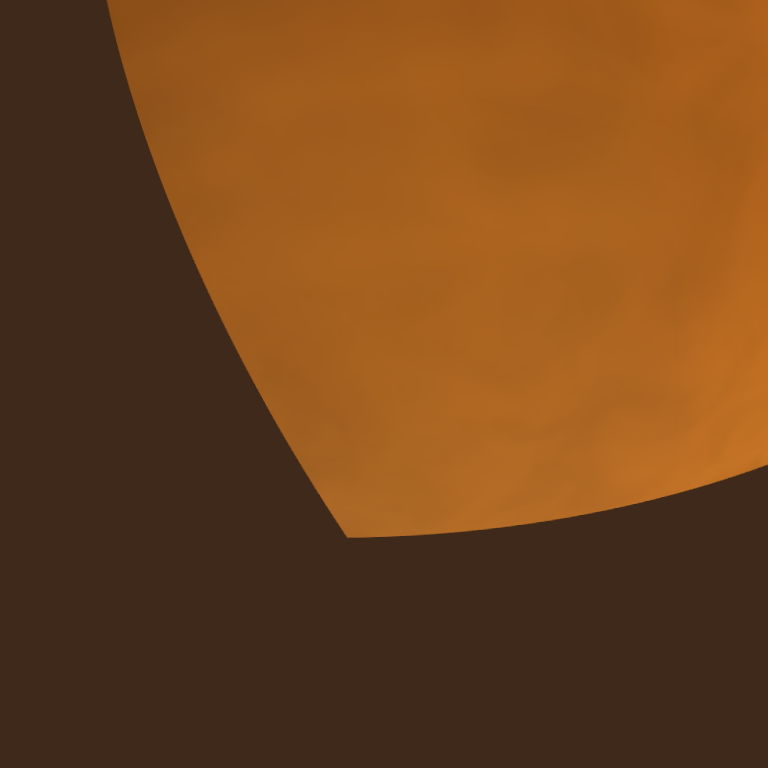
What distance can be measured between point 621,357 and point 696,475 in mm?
855

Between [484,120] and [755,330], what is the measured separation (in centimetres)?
88.3

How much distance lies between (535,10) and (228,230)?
2.060 ft

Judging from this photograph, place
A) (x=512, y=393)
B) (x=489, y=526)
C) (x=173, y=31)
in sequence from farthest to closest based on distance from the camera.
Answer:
(x=489, y=526)
(x=512, y=393)
(x=173, y=31)

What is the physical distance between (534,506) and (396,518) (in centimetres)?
47.9

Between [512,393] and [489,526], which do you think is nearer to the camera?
[512,393]

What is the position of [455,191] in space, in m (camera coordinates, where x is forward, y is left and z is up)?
(0.528, -0.114, 0.306)

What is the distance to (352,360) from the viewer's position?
0.770m

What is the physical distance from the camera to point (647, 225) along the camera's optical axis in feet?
1.697

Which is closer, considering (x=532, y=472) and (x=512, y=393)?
(x=512, y=393)

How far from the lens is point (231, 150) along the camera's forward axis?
1.592 feet

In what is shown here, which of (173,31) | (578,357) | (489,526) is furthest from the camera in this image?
(489,526)

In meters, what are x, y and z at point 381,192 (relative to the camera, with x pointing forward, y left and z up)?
(0.537, 0.004, 0.304)

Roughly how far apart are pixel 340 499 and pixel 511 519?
61.0cm

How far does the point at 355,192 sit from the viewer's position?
53.8 centimetres

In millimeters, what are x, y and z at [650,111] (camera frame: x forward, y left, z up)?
(379, -438, 448)

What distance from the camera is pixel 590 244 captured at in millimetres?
561

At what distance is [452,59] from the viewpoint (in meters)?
0.384

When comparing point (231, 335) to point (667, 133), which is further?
point (231, 335)

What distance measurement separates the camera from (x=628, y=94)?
370mm

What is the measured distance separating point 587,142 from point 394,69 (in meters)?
0.320

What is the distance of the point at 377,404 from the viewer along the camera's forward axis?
853mm

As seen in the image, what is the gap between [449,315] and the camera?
2.249ft
